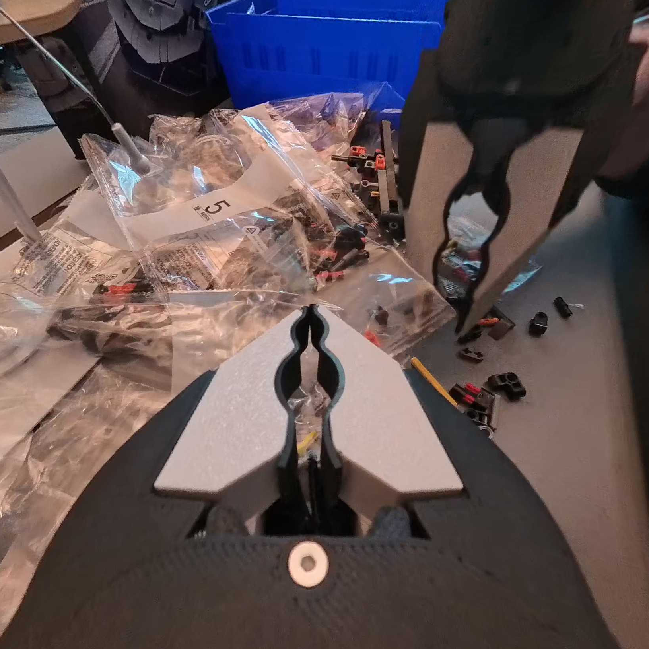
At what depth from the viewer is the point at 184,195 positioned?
28.7cm

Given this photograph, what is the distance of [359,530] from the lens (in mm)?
143

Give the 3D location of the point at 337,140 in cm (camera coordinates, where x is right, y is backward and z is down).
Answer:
(1.3, -35.8, -19.7)

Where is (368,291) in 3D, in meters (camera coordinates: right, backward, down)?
(0.032, -0.240, -0.024)

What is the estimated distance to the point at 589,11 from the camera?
14.1 centimetres

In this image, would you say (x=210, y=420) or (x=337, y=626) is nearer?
(x=337, y=626)

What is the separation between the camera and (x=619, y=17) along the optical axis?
13.8 centimetres

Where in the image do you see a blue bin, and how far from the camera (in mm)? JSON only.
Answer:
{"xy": [321, 43], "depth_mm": 385}

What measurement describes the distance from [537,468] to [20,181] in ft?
1.807

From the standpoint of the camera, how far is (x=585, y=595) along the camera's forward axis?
0.160 feet

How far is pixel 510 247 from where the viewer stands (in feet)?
0.532

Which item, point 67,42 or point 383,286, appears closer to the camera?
point 383,286

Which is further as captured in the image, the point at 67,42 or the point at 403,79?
the point at 403,79

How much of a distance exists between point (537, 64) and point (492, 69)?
17mm

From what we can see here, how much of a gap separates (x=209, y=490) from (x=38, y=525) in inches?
6.39

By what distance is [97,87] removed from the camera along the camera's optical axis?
338 millimetres

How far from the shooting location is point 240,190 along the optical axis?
0.287 metres

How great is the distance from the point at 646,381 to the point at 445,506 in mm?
221
